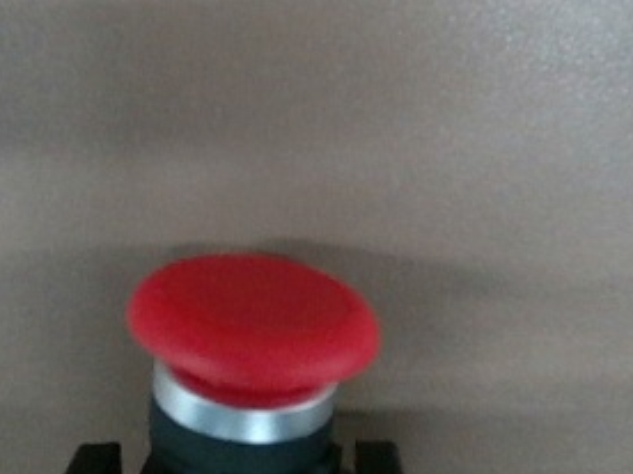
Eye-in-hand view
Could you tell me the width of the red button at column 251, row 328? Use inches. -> Around 1.4 inches, I'd say.
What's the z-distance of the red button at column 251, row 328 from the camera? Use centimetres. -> Roughly 12.6 centimetres.
